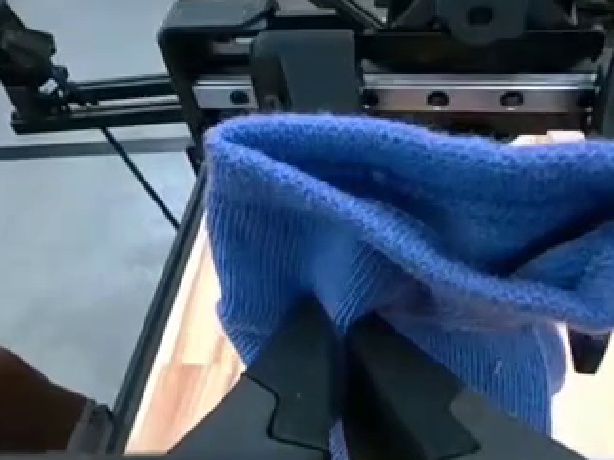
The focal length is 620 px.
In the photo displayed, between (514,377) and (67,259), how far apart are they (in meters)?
1.705

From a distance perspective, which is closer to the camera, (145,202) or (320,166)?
(320,166)

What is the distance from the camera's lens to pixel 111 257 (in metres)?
1.645

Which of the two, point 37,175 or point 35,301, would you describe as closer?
point 35,301

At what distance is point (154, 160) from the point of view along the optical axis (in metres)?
1.905

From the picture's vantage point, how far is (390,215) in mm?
95

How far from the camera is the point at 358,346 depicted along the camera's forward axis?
8.8 centimetres

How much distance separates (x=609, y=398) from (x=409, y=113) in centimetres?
30.9

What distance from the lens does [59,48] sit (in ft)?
8.330

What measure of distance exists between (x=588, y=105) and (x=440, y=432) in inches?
5.00

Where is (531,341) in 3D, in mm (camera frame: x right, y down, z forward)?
(41, 20, 115)

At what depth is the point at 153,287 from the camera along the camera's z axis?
5.059 ft

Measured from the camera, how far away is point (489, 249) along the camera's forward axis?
98 millimetres

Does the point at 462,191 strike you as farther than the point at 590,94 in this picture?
No

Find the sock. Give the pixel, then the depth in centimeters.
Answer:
(388,305), 10.2 centimeters

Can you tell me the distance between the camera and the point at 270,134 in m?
0.092

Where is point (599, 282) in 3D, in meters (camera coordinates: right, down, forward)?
(0.042, 0.007, 0.090)

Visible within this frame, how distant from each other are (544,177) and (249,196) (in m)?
0.043
